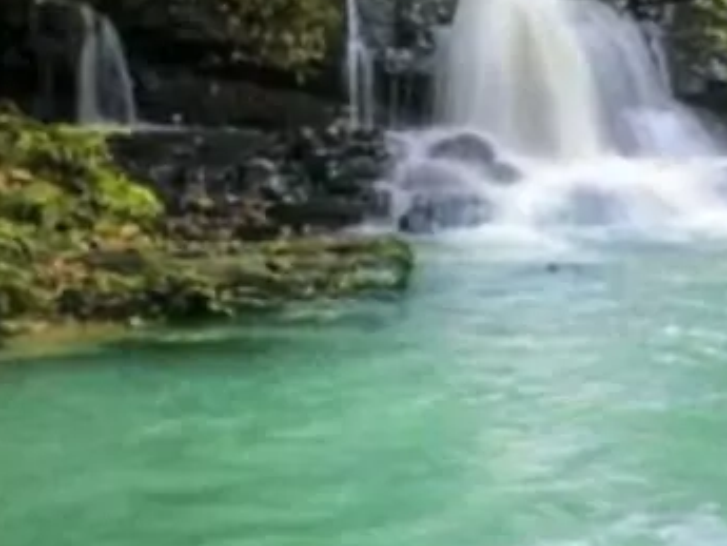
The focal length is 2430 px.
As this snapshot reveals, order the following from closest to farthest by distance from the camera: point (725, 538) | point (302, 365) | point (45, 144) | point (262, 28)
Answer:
point (725, 538), point (302, 365), point (45, 144), point (262, 28)

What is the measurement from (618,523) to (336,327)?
2562mm

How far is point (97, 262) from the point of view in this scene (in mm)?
8172

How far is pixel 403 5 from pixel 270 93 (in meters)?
0.88

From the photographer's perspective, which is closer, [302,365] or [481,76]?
[302,365]

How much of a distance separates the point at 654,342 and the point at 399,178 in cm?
310

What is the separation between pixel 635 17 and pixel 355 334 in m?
5.06

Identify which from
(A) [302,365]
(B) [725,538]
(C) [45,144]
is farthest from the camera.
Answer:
(C) [45,144]

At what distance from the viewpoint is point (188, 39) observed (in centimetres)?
1123

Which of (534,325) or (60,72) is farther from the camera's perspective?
(60,72)

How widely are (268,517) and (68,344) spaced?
2162mm

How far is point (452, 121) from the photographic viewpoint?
464 inches

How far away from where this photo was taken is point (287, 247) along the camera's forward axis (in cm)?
860

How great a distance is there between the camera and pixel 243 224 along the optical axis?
9.38 metres

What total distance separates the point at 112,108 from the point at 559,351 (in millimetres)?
4367

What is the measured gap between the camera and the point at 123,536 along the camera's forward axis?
5.23m

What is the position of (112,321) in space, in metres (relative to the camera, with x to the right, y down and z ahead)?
(-0.79, 0.15, 7.69)

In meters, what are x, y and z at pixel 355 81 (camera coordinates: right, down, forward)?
(-0.04, -0.91, 11.46)

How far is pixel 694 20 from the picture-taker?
12.2 meters

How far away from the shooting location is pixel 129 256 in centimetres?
826

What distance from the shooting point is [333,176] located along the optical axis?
1005cm

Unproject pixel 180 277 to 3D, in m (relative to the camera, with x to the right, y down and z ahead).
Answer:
(-0.60, 0.01, 7.94)

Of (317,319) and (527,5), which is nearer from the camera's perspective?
(317,319)
